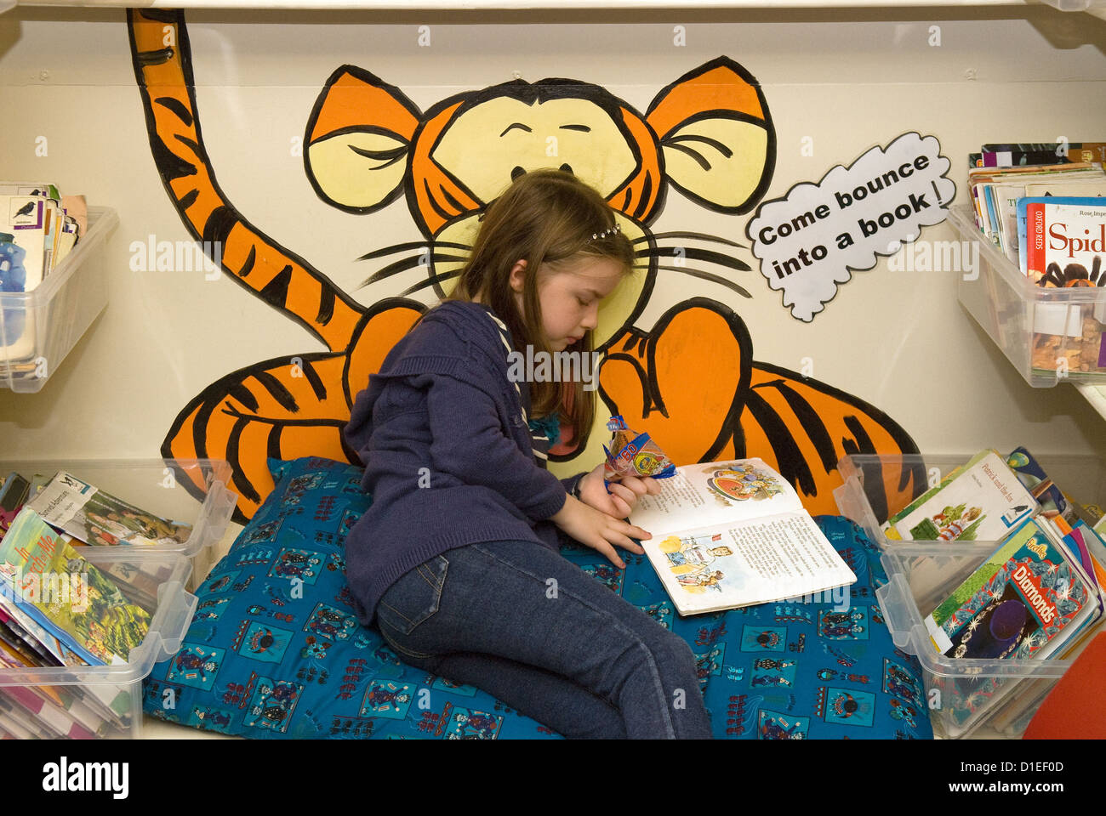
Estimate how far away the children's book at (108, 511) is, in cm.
173.2
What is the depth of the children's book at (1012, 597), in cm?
140.4
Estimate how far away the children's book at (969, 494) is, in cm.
168.8
